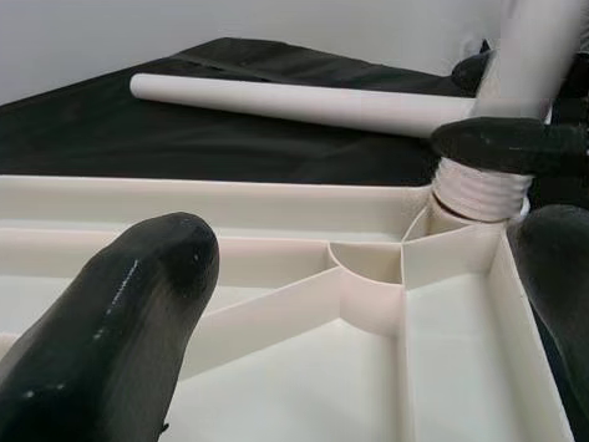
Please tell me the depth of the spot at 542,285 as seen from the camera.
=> roughly 9.2 cm
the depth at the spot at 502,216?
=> roughly 24.2 cm
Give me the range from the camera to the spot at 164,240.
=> roughly 8.4 cm
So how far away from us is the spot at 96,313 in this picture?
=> roughly 6.5 cm
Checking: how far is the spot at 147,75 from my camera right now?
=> roughly 52.8 cm
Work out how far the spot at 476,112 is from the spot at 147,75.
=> roughly 38.0 cm
